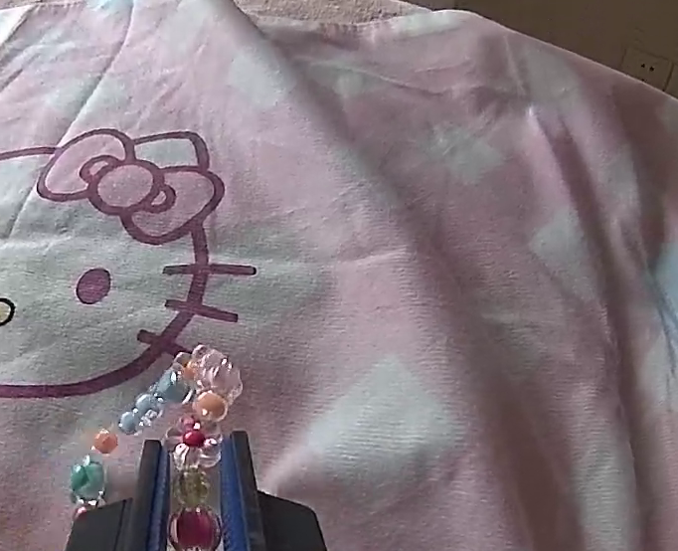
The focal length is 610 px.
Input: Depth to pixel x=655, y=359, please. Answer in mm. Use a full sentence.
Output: The camera is separated from pixel x=655, y=359 by 220 mm.
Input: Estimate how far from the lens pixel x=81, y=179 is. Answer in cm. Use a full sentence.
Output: From the lens, pixel x=81, y=179 is about 23.1 cm away.
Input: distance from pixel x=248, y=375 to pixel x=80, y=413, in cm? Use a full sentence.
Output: A straight line from pixel x=248, y=375 to pixel x=80, y=413 would be 5.5 cm long.
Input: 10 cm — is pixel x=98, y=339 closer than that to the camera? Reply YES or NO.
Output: NO
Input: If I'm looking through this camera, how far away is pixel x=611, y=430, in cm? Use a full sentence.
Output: The estimated depth of pixel x=611, y=430 from the camera is 19.0 cm.
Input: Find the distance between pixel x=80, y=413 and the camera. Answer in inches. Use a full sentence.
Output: The distance between the lens and pixel x=80, y=413 is 6.9 in.
